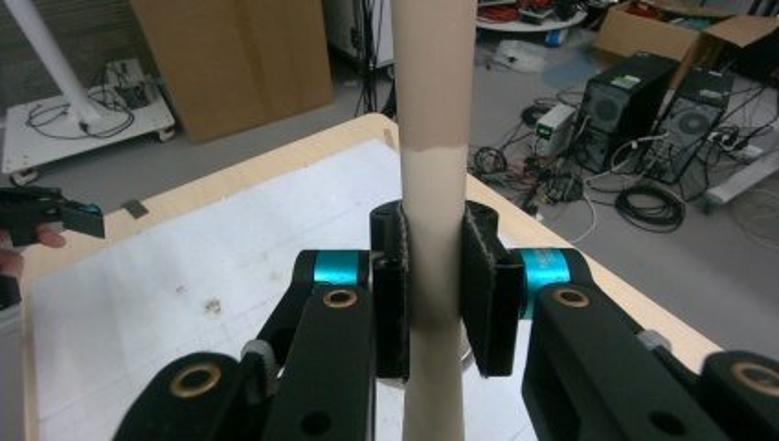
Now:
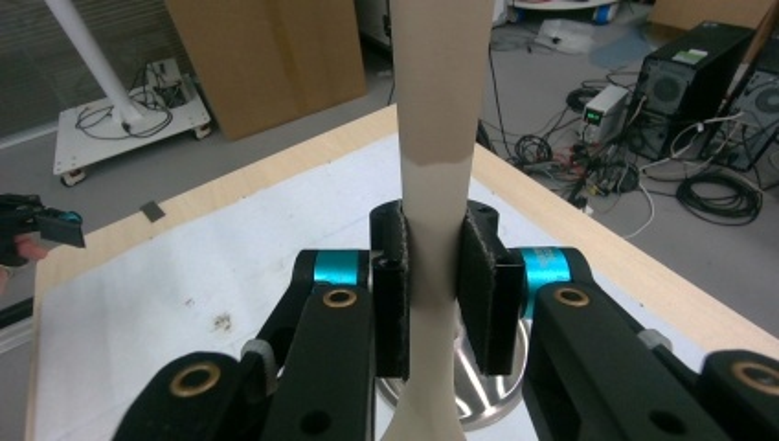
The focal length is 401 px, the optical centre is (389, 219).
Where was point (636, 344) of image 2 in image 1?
on the gripper
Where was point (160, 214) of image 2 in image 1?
[144, 211]
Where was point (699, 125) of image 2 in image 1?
[633, 143]
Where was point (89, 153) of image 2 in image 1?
[42, 152]
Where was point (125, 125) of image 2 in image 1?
[83, 125]
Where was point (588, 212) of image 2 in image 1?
[539, 219]
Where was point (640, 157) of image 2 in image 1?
[584, 169]
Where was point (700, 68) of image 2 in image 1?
[634, 93]
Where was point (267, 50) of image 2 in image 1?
[235, 56]
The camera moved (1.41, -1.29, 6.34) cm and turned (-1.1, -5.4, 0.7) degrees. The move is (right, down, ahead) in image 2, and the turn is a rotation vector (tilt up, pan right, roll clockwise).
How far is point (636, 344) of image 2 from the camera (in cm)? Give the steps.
In image 1: it moves with the camera, so can't triangulate
Estimated depth ≈ 5.7 cm
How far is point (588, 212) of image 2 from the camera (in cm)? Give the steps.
In image 1: (539, 219)
Lens distortion: small
Corrected for the turn = (539, 219) rotated by (1.1, 5.4, -0.7) degrees = (584, 209)
Disparity in x = 584 − 588 = -4 px, too small to triangulate
Estimated depth ≈ 134.8 cm
